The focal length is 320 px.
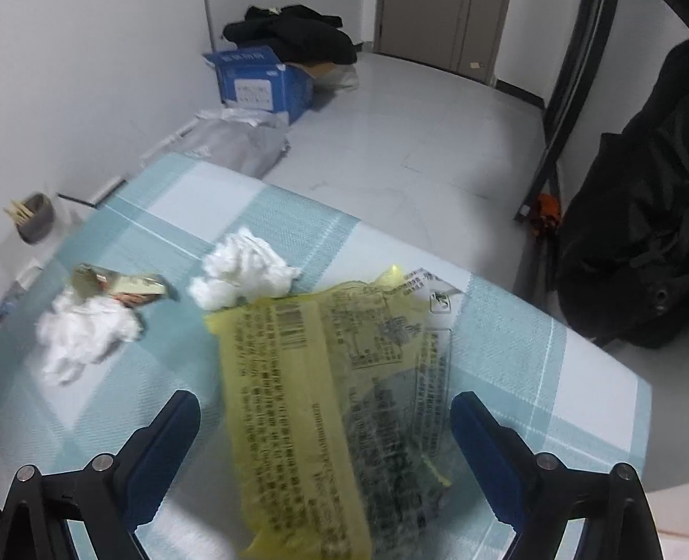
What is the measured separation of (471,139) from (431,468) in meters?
1.268

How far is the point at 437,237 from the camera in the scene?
766 millimetres

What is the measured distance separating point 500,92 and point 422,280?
2.074 m

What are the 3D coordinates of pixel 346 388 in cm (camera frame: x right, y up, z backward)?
(0.1, -4.1, -11.7)

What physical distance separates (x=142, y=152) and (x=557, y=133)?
3.778 ft

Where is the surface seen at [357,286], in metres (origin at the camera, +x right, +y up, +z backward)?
(0.006, -0.003, -0.142)

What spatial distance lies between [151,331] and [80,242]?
116 millimetres

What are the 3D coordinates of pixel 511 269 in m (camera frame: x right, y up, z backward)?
(0.419, 0.032, -0.722)

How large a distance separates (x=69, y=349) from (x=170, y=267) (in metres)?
0.076

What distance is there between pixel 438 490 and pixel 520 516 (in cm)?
6.3

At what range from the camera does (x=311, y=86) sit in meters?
1.084

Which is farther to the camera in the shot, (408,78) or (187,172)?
(408,78)

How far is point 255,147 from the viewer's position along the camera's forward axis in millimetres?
796

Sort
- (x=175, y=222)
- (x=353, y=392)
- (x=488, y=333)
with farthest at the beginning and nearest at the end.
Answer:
(x=175, y=222) → (x=488, y=333) → (x=353, y=392)

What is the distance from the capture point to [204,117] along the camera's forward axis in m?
0.909

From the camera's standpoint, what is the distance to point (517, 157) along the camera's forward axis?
3.490 feet

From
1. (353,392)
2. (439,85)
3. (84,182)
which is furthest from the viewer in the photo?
(439,85)

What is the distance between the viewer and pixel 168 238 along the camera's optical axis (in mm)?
177

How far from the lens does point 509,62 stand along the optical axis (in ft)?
4.771

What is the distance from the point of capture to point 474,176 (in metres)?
0.943

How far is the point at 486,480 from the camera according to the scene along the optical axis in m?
0.072

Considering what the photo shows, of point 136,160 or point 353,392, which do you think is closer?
point 353,392
